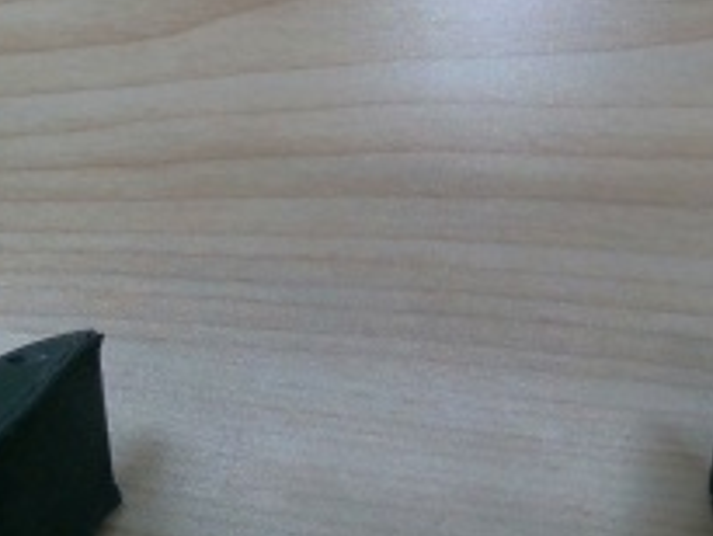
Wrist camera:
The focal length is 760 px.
Of pixel (457, 161) and pixel (589, 530), the more distant from the viewpoint is pixel (457, 161).
The depth of pixel (335, 475) is 10.5 centimeters.
Seen from the camera, of pixel (582, 513) and pixel (582, 168) the further one is pixel (582, 168).
Looking through the camera, pixel (92, 161) is about 13.4 centimeters away.
Looking through the camera, pixel (457, 207) is about 13.1 centimeters away.
The Euclidean distance from pixel (589, 530) to pixel (457, 207) measures 5.7 centimeters.
Measured in 3D, the distance from pixel (582, 513) to pixel (92, 161) is 9.9 centimeters.
